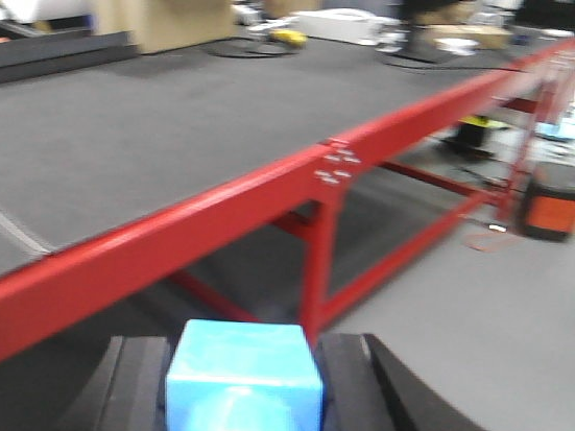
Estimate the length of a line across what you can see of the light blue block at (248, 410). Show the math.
Actual size: about 3.1 cm
Edges: (165, 410), (322, 410)
Apparent size = 322 - 165 = 157 px
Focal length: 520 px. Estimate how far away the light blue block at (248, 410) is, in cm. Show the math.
Distance from the camera = focal length * actual size / apparent size = 520 * 3.1 / 157 = 10.3 cm
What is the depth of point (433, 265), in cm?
279.2
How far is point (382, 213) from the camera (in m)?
3.255
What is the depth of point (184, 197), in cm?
77.0
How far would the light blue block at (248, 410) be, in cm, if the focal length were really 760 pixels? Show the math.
Distance from the camera = focal length * actual size / apparent size = 760 * 3.1 / 157 = 15.0 cm
